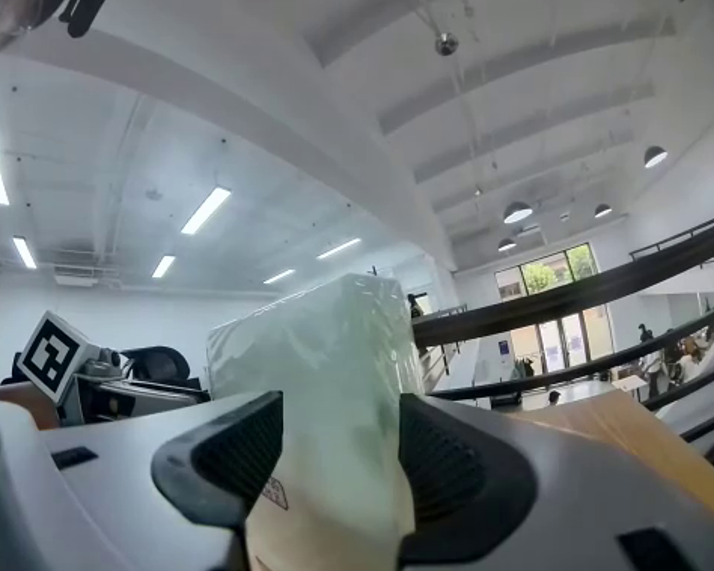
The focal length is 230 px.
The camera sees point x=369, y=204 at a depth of 7.4 feet.
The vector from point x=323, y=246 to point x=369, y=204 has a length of 14.7 feet.
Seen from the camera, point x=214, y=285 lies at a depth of 19.4 feet.
